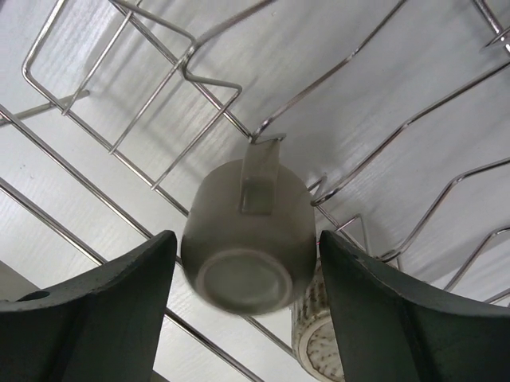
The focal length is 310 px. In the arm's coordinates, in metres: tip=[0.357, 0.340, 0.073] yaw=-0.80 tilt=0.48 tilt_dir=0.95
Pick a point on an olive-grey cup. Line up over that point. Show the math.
Olive-grey cup: at (248, 247)
Where the gripper would land: (247, 235)
Gap right in the image: about 0.002 m
Gap up in the image: about 0.008 m, after correcting for the viewing angle (in raw pixels, the point is below the landing spot)
Image right, in the arm's axes = (cos(yaw), sin(yaw)) = (cos(-0.80), sin(-0.80)) = (0.697, -0.717)
Image up, in the arm's axes = (-sin(yaw), cos(yaw)) = (0.717, 0.697)
Move = gap right * image right + gap up * image up = 0.002 * (0.697, -0.717) + 0.008 * (0.717, 0.697) = (0.007, 0.004) m
Target = tip + move = (0.357, 0.340) + (0.007, 0.004) = (0.364, 0.344) m
Distance to move = sqrt(0.007^2 + 0.004^2) = 0.008 m
Already lined up (within 0.02 m)? 0.008 < 0.02, so yes
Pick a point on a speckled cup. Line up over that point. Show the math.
Speckled cup: at (318, 350)
Where the gripper would land: (247, 235)
Gap right in the image: about 0.038 m
Gap up in the image: about -0.064 m
Image right, in the arm's axes = (cos(yaw), sin(yaw)) = (cos(-0.80), sin(-0.80)) = (0.697, -0.717)
Image up, in the arm's axes = (-sin(yaw), cos(yaw)) = (0.717, 0.697)
Move = gap right * image right + gap up * image up = 0.038 * (0.697, -0.717) + (-0.064) * (0.717, 0.697) = (-0.019, -0.072) m
Target = tip + move = (0.357, 0.340) + (-0.019, -0.072) = (0.338, 0.268) m
Distance to move = sqrt((-0.019)^2 + (-0.072)^2) = 0.074 m
Already lined up (within 0.02 m)? 0.074 >= 0.02, so no
